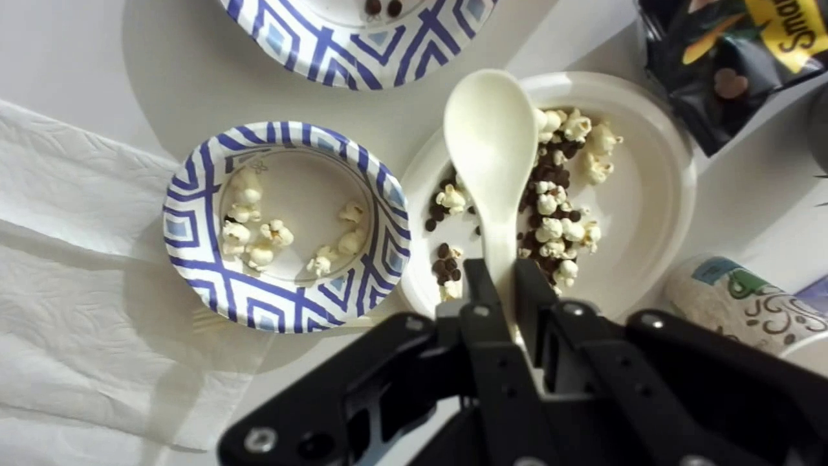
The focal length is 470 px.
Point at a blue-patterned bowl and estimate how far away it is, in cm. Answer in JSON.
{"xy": [274, 303], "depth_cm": 33.6}
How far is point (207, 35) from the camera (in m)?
0.265
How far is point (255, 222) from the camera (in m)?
0.322
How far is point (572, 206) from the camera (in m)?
0.350
